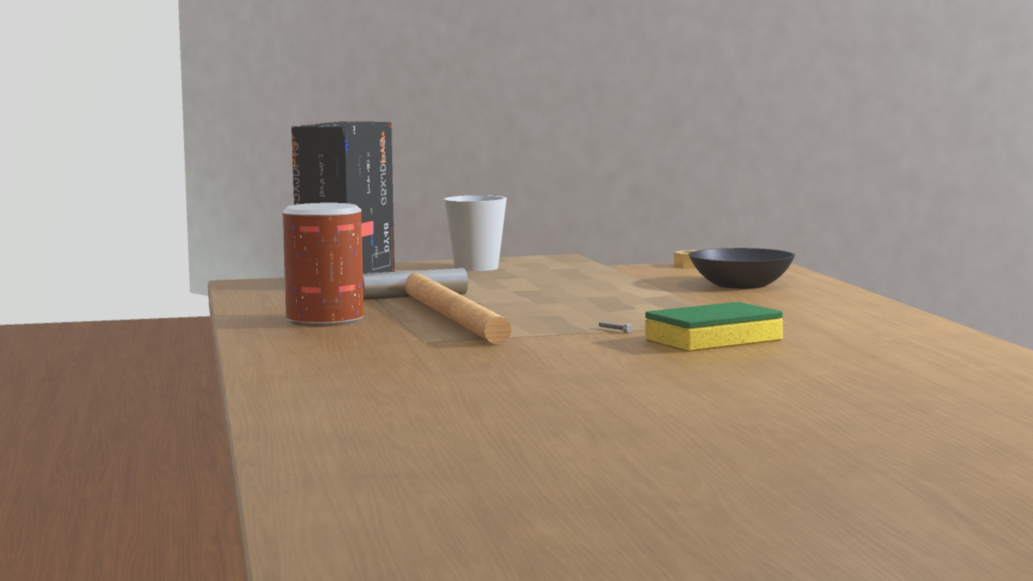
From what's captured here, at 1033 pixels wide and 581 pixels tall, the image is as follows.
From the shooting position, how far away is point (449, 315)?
5.209ft

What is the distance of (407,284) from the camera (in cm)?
173.6

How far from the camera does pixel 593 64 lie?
4.980 m

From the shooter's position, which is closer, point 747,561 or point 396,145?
point 747,561

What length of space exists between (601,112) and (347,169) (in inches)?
127.53

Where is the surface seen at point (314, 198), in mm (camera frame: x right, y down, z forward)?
(-216, -98, 1809)

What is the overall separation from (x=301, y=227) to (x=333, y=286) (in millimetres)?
62

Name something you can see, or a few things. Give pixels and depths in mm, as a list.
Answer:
- hammer (440, 298): 1620 mm
- cup (475, 231): 1934 mm

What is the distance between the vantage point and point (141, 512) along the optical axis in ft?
11.865

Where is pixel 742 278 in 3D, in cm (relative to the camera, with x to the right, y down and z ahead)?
(23.8, -1.2, 177.3)

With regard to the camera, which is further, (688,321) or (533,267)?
(533,267)

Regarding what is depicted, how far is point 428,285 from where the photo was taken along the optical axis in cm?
167.8

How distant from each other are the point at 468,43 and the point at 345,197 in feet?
11.940

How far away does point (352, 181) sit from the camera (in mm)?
1802

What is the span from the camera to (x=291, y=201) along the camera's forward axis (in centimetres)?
615.7

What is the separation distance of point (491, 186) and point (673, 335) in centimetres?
393.2

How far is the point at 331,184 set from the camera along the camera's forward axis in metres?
1.798
